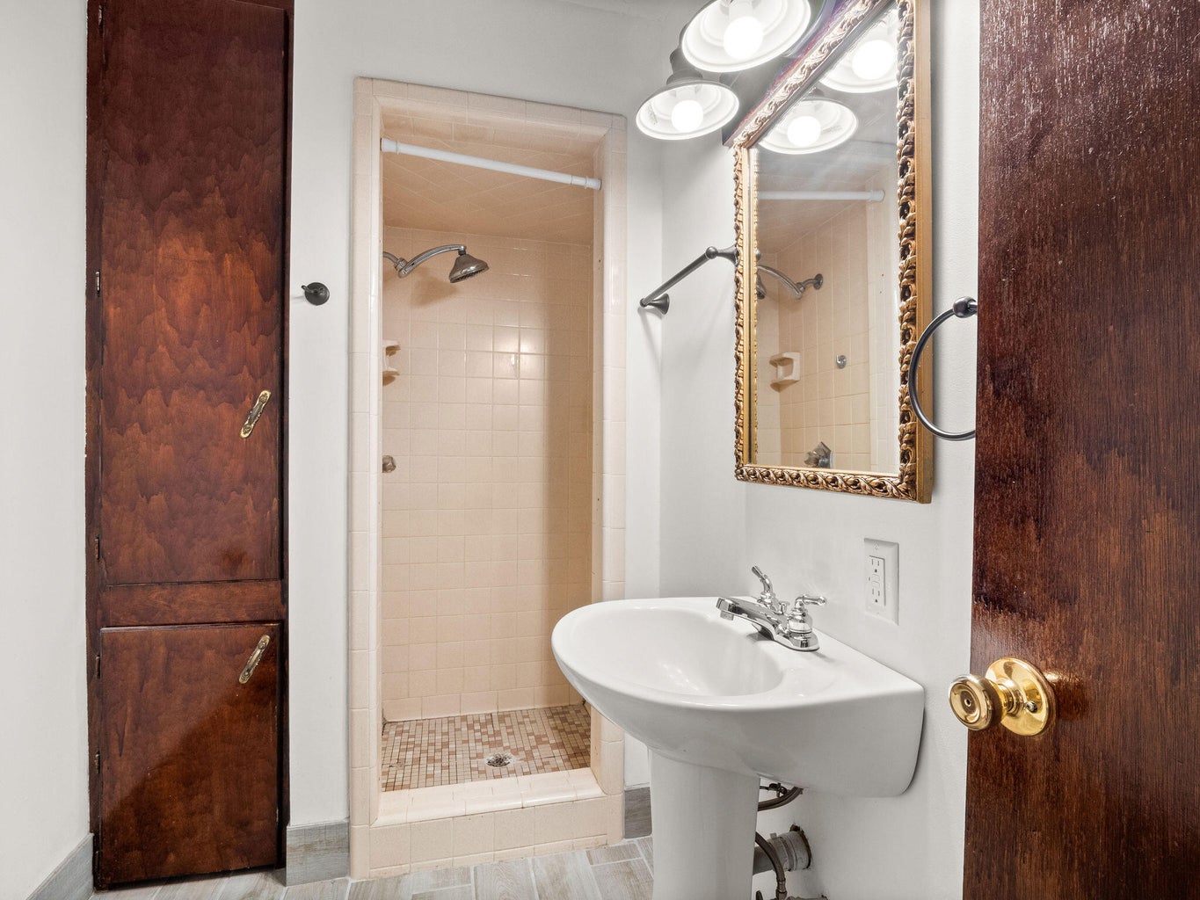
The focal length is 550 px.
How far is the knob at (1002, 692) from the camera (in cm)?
51.3
